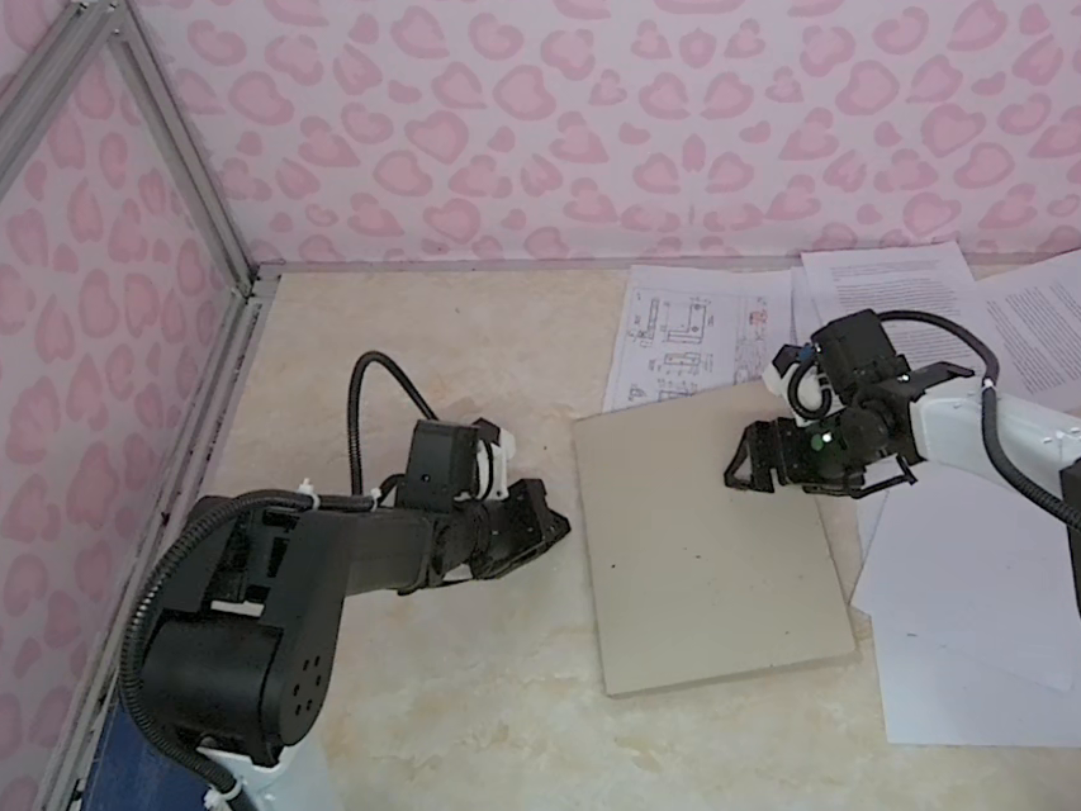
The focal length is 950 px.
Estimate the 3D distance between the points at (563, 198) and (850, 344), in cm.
50.0
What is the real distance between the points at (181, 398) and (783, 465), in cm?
73.8
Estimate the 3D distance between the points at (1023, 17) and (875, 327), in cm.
42.8
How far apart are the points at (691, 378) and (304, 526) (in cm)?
62.6
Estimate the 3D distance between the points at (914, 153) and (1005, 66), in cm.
14.1
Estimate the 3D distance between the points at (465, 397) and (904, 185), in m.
0.60
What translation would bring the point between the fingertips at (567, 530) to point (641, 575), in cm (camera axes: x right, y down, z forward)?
7.8, 3.4, -5.7
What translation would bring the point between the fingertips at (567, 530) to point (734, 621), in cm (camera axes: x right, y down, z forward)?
16.8, 7.5, -6.9
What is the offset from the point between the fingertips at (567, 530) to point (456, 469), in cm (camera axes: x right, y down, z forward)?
-8.3, -8.5, -16.2
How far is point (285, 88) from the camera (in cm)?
106.5
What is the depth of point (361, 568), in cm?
61.8
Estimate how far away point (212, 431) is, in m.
1.10
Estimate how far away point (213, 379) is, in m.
1.18
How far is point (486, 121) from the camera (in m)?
1.10
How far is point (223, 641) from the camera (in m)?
0.50
